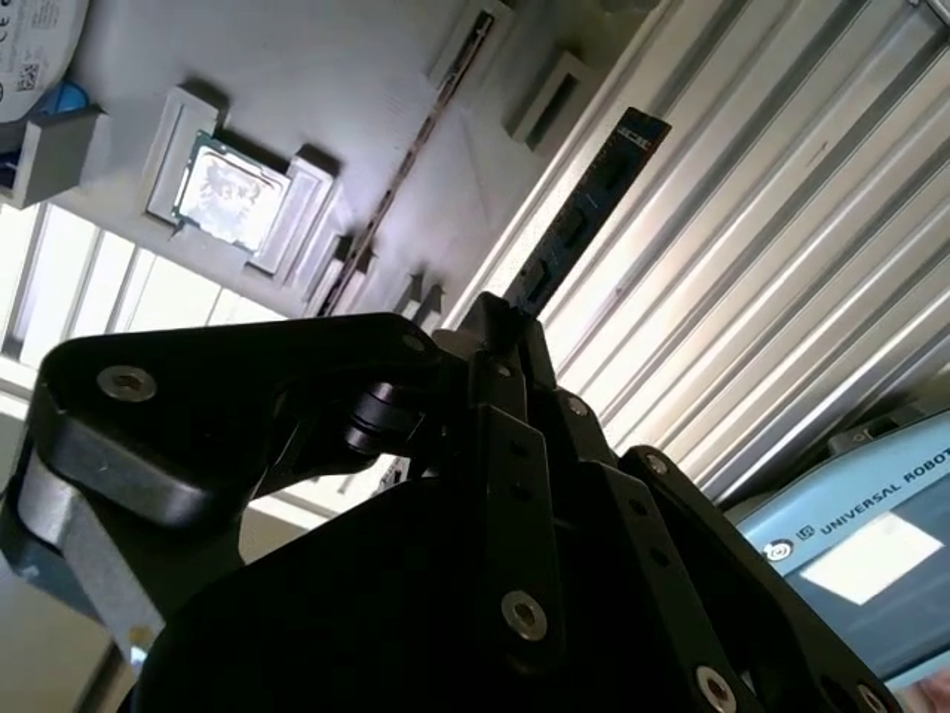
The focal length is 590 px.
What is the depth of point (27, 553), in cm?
7.7
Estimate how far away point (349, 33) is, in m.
0.214
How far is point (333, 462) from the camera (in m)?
0.099
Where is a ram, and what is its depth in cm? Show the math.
Pixel: (594, 193)
Opposite edges: (517, 306), (651, 116)
Span in pixels = √((651 - 517)² + (306 - 116)²) = 232 px
Real span ≈ 5.5 cm
Distance = focal length × real span / span in pixels = 590 × 5.5 / 232 = 14.0 cm
